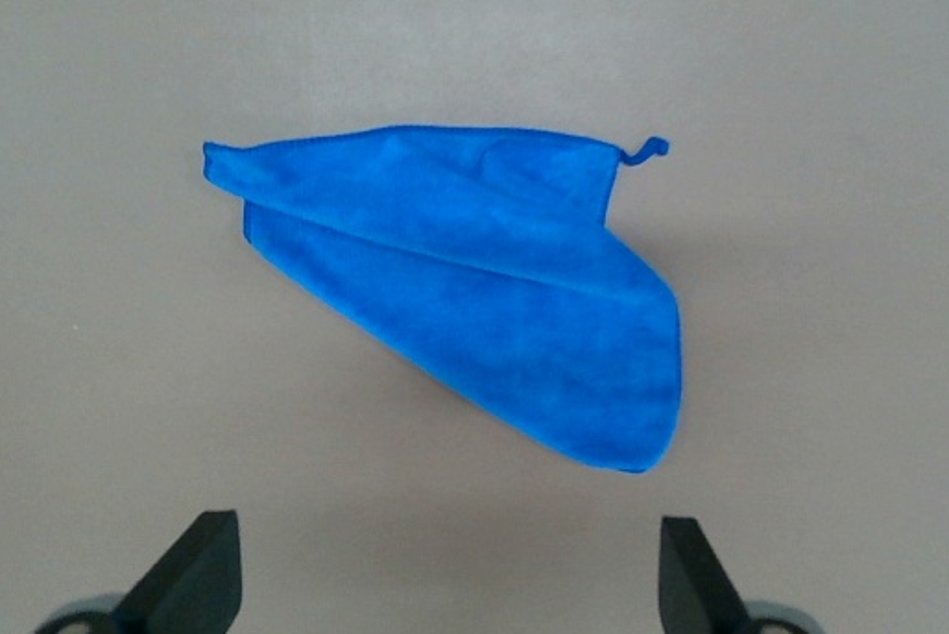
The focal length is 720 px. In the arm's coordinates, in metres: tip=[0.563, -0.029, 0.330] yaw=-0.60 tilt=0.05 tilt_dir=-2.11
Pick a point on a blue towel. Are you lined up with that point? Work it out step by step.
Blue towel: at (458, 241)
Going straight down, the gripper lands at: (480, 277)
Error right in the picture ≈ -0.015 m
Error up in the picture ≈ 0.025 m
Picture right, in the arm's axes = (cos(yaw), sin(yaw)) = (cos(-0.60), sin(-0.60)) = (0.825, -0.565)
Picture up, in the arm's axes = (-sin(yaw), cos(yaw)) = (0.565, 0.825)
Move = error right × picture right + error up × picture up = -0.015 × (0.825, -0.565) + 0.025 × (0.565, 0.825) = (0.002, 0.029) m
Target = tip + move = (0.563, -0.029) + (0.002, 0.029) = (0.565, 0.000) m
Length of the move = √(0.002² + 0.029²) = 0.029 m
Lined up (within 0.02 m)? 0.029 ≥ 0.02, so no
